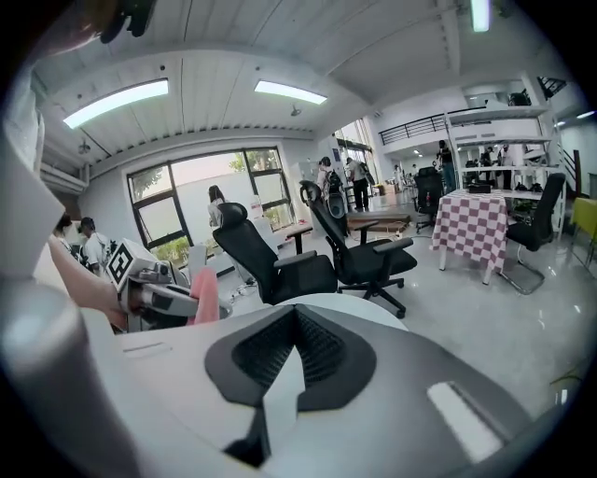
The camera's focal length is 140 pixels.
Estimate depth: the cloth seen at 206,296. About 163 mm
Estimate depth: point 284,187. About 3677 mm
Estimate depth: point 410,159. About 3478 mm
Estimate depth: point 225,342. About 53 mm
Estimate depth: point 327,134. About 3361 mm
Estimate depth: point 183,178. About 2347 mm
